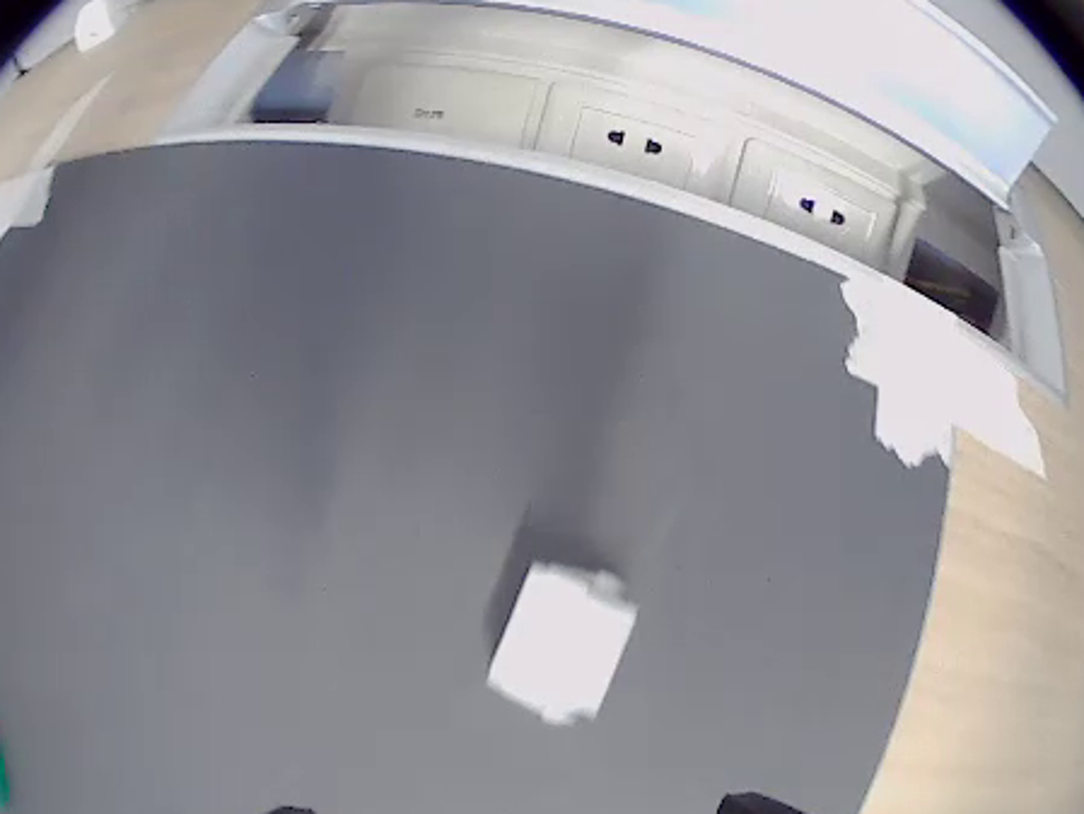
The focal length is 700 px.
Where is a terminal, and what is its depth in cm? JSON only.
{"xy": [561, 643], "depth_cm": 13.7}
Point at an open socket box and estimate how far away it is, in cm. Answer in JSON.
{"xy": [653, 119], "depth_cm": 24.8}
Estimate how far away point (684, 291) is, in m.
0.157
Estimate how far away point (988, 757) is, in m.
0.142
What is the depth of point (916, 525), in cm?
15.1
